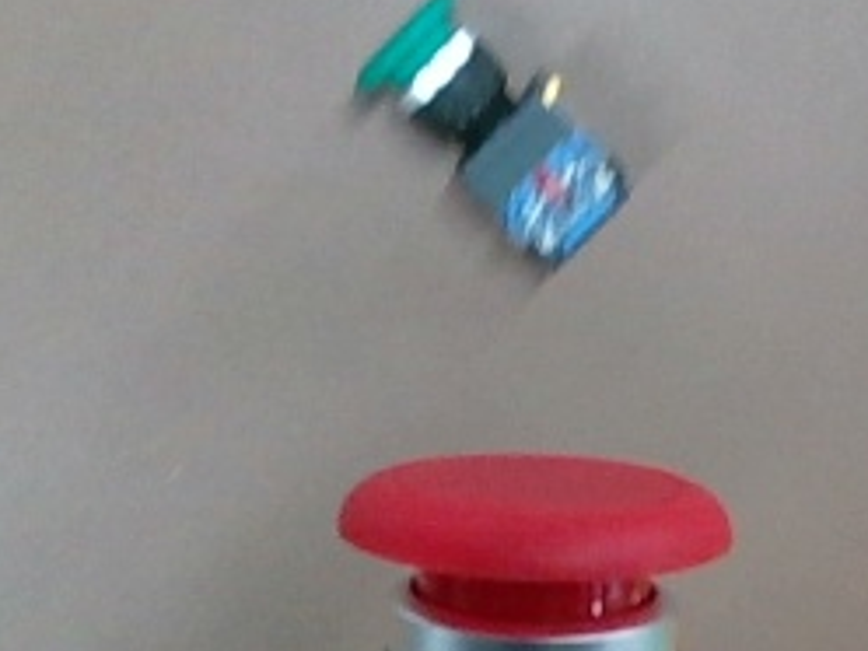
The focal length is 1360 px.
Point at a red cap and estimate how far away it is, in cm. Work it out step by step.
Position in the image: (530, 547)
Edge pixels: (358, 546), (726, 546)
Size in pixels = 726 - 358 = 368 px
Actual size ≈ 3.7 cm
Distance = focal length * actual size / size in pixels = 1360 * 3.7 / 368 = 13.7 cm
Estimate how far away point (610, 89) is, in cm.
40.1
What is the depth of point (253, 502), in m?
0.42
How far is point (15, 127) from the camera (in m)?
0.39
